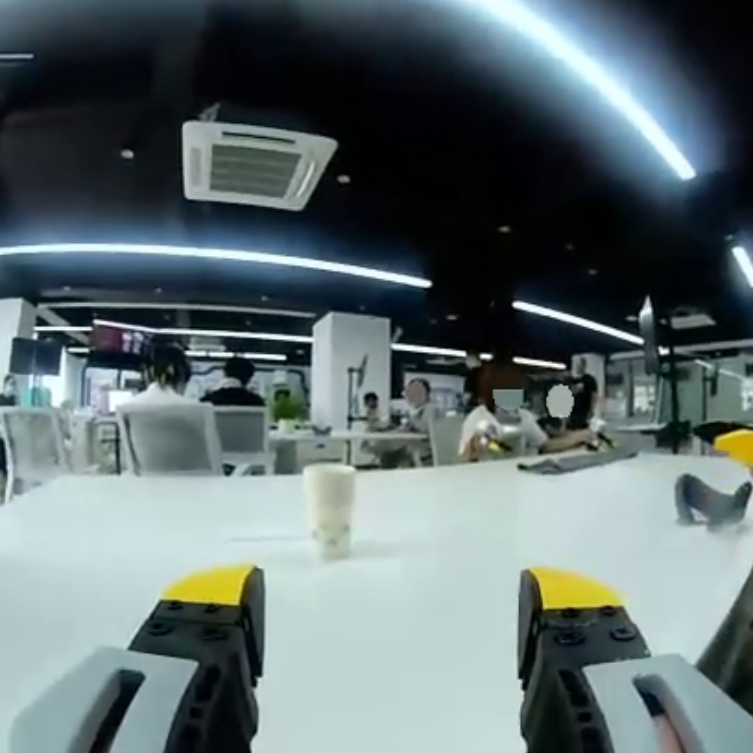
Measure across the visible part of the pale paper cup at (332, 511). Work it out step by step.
True size ≈ 6.6 cm
Endpoints: (307, 511), (353, 511)
Size in the image = 353 − 307 = 46 px
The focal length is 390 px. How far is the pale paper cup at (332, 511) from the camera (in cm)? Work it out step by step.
Distance from the camera = focal length × true size ÷ size in the image = 390 × 6.6 ÷ 46 = 56.0 cm
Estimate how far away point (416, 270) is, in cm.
407.2
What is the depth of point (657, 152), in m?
1.836
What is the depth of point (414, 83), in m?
1.619
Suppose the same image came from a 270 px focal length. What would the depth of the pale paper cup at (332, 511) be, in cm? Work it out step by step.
Distance from the camera = focal length × true size ÷ size in the image = 270 × 6.6 ÷ 46 = 38.7 cm
